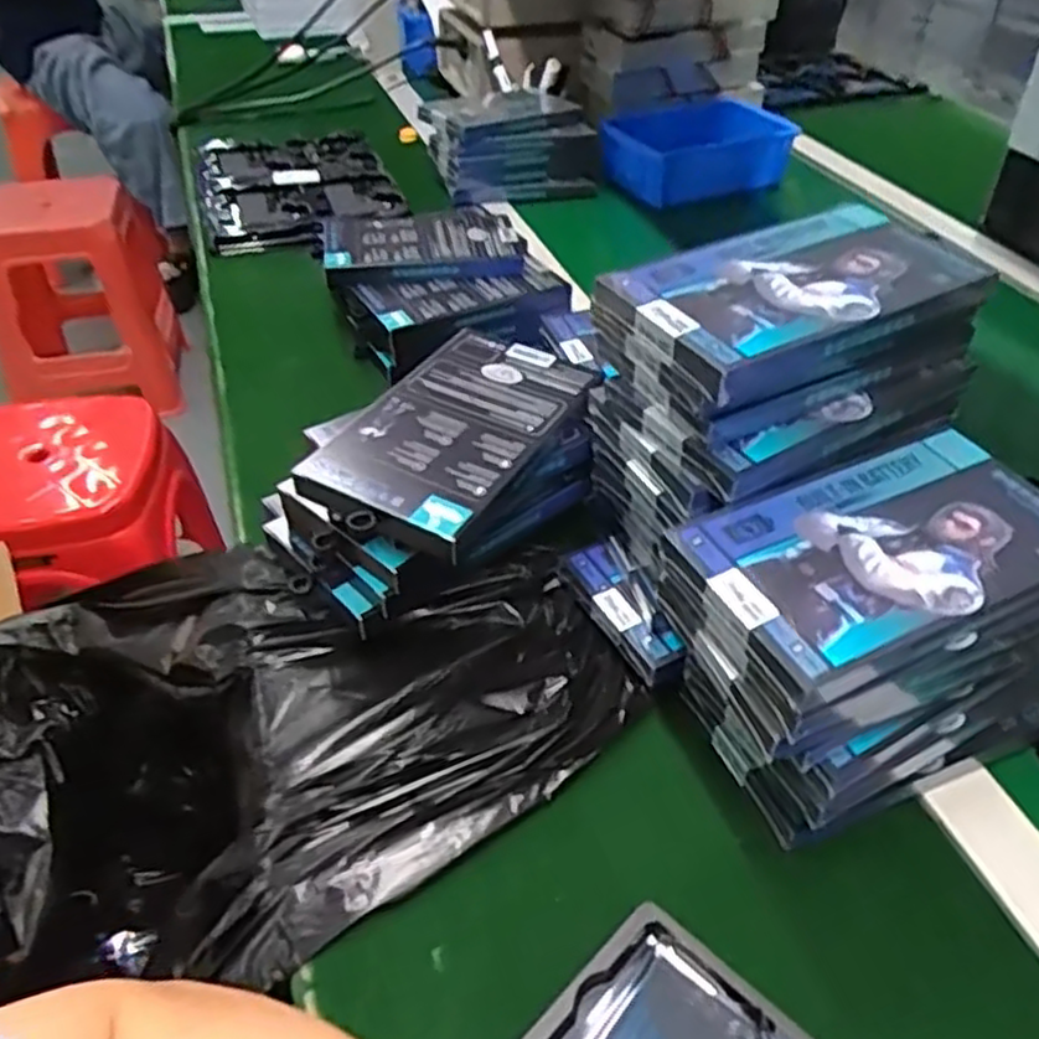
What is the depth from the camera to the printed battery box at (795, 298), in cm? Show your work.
Opposite edges: (610, 361), (965, 254)
True span parallel to the image plane ~ 17.8 cm
Apparent span = sqrt((965 - 610)**2 + (361 - 254)**2) = 371 px
Focal length ~ 880 px
Distance from the camera = focal length * true span / apparent span = 880 * 17.8 / 371 = 42.2 cm
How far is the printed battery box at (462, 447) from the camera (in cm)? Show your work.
Opposite edges: (353, 534), (548, 352)
True span parallel to the image plane ~ 14.5 cm
Apparent span = sqrt((548 - 353)**2 + (534 - 352)**2) = 267 px
Distance from the camera = focal length * true span / apparent span = 880 * 14.5 / 267 = 47.8 cm
